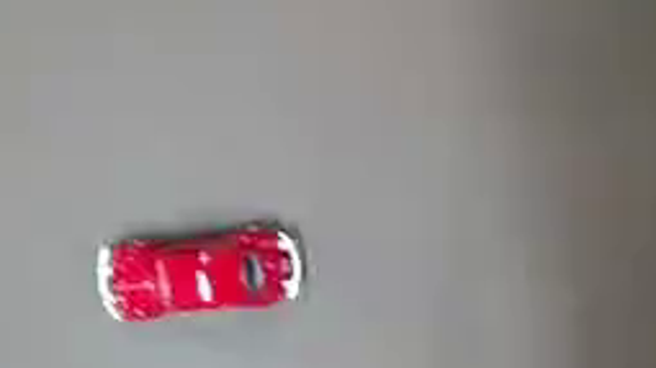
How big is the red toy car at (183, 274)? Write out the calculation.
Real size ≈ 12.0 cm
Edge pixels: (98, 284), (303, 261)
Size in pixels = √((303 − 98)² + (284 − 261)²) = 206 px
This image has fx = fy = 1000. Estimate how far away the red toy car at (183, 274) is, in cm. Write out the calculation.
Distance from the camera = focal length × real size / size in pixels = 1000 × 12.0 / 206 = 58.3 cm
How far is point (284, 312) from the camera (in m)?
0.604
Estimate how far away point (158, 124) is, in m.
0.589
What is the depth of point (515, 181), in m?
0.593
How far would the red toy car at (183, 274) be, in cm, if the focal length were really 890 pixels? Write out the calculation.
Distance from the camera = focal length × real size / size in pixels = 890 × 12.0 / 206 = 51.8 cm
